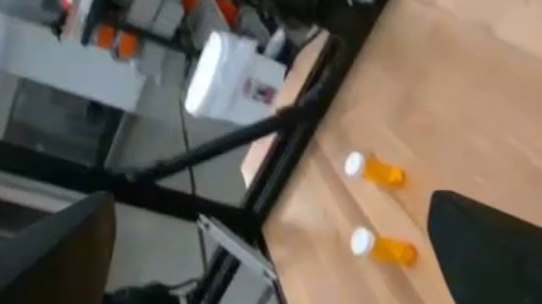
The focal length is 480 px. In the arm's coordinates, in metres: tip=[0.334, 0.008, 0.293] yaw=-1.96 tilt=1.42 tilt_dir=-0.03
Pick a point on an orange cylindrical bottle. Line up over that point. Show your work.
Orange cylindrical bottle: pixel (363, 166)
Where the gripper would land: right of the image
Offset right in the image ~ -0.205 m
Offset up in the image ~ 0.275 m
Image right, in the arm's axes = (cos(yaw), sin(yaw)) = (cos(-1.96), sin(-1.96)) = (-0.379, -0.925)
Image up, in the arm's axes = (-sin(yaw), cos(yaw)) = (0.925, -0.379)
Move = offset right * image right + offset up * image up = -0.205 * (-0.379, -0.925) + 0.275 * (0.925, -0.379) = (0.332, 0.085) m
New position = tip + move = (0.334, 0.008) + (0.332, 0.085) = (0.666, 0.093) m
Length of the move = sqrt(0.332**2 + 0.085**2) = 0.343 m
Lined up already (within 0.02 m)? 0.343 >= 0.02, so no
